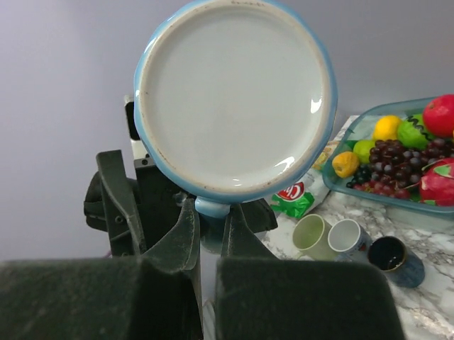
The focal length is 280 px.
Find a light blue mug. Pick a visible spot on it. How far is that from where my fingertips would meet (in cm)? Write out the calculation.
Where the fingertips would meet: pixel (217, 208), depth ≈ 14.9 cm
Light blue mug: pixel (235, 92), depth ≈ 10.2 cm
Forward = object depth − fingertip depth = 10.2 − 14.9 = -4.7 cm
Right of the fingertips ≈ 0.9 cm
Down from the fingertips ≈ -4.9 cm
Straight-line distance = √(forward² + right² + down²) = √((-4.7)² + 0.9² + (-4.9)²) = 6.8 cm
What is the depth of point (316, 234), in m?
0.642
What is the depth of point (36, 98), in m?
0.644
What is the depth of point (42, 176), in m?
0.674
